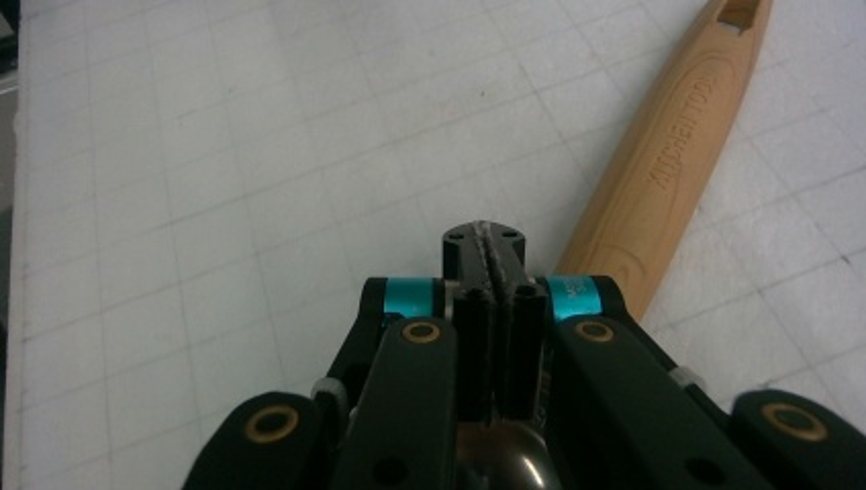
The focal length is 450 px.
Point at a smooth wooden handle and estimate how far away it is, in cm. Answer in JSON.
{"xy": [626, 235], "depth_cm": 10.5}
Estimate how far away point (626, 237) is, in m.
0.105
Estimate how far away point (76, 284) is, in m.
0.130
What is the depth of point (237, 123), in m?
0.146
